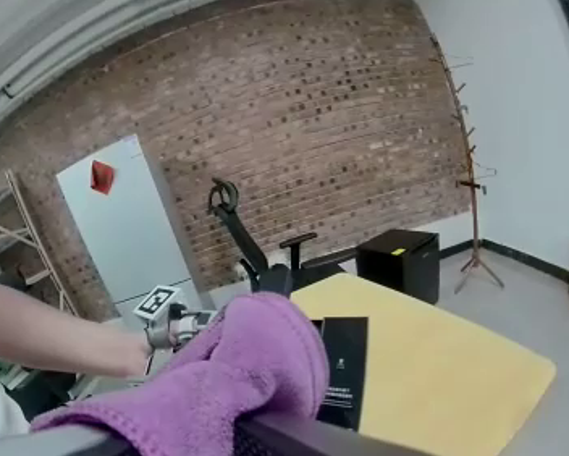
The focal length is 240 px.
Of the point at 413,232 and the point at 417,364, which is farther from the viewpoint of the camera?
the point at 413,232

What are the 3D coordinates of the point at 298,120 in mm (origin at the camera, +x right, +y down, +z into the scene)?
(122, -775, 1840)

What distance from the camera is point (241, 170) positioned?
179.3 cm

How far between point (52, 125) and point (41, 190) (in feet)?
1.783

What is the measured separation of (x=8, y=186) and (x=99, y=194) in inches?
51.05

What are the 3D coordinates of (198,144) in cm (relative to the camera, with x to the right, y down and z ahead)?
(-57.9, -61.6, 169.5)

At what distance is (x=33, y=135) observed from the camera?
133.2cm

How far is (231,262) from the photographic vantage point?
1866 millimetres

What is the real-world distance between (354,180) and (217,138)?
1.053m

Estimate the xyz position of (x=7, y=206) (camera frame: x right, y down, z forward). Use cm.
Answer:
(-231.2, -37.6, 129.6)

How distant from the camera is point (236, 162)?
1779mm

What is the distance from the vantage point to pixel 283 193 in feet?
6.183

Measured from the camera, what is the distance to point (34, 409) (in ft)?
1.713

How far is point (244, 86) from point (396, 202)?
143.9cm

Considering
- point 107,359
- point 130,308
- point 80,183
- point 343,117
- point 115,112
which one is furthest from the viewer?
point 343,117

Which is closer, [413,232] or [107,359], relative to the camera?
[107,359]

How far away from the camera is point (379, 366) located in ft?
1.269

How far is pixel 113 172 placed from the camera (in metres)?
1.044

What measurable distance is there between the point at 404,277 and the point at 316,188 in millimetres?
892

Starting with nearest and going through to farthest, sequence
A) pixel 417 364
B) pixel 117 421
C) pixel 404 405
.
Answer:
1. pixel 117 421
2. pixel 404 405
3. pixel 417 364

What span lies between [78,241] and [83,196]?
86.3 cm

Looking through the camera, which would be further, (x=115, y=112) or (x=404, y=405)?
(x=115, y=112)

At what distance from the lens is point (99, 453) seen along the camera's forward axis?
38 mm
